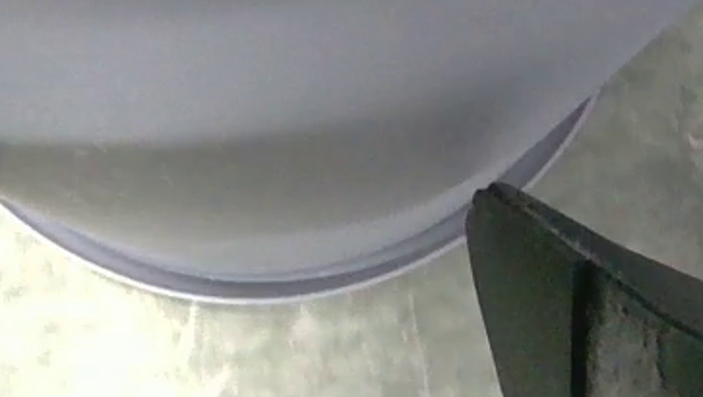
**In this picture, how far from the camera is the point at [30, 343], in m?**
About 0.26 m.

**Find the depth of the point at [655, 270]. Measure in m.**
The depth is 0.11 m.

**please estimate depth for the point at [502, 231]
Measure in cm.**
I'd say 14 cm.

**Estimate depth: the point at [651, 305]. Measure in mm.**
That's 92 mm.

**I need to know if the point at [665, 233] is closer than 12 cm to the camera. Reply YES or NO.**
NO

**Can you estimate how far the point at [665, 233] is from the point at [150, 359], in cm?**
About 16 cm.

